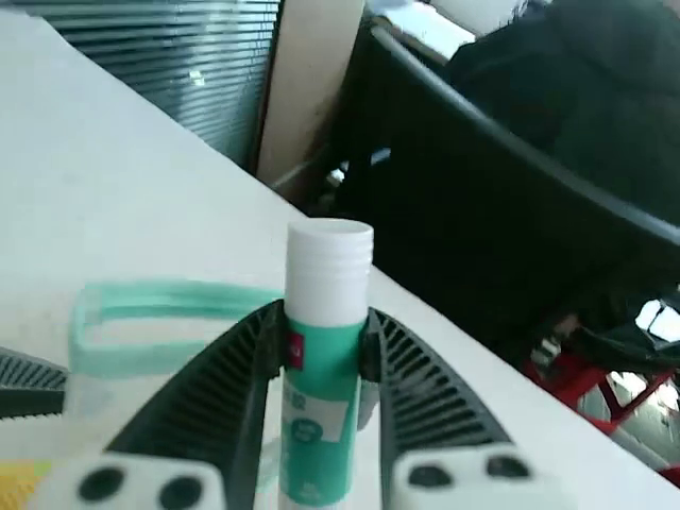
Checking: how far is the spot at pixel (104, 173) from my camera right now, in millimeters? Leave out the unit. 528
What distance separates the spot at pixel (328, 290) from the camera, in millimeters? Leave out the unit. 125
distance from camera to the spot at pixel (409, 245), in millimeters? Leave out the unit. 729
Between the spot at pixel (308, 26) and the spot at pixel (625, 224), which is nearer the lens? spot at pixel (625, 224)
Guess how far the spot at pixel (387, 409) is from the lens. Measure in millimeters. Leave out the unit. 99
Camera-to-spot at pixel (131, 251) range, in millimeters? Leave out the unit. 458
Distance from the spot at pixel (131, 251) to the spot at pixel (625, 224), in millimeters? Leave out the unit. 525
